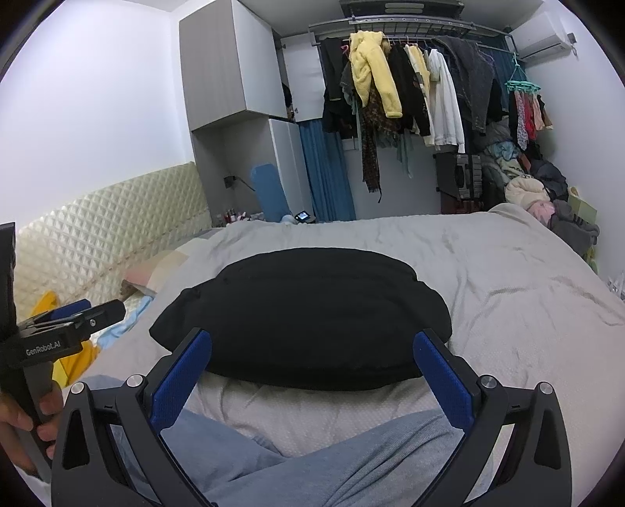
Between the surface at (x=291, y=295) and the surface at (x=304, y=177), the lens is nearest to the surface at (x=291, y=295).
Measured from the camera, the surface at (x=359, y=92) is 1.26 m away.
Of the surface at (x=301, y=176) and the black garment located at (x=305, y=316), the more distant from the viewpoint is the surface at (x=301, y=176).
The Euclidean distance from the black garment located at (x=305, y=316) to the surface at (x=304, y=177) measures 2.16 m.
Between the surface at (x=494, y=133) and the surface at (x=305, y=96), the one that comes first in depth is the surface at (x=494, y=133).
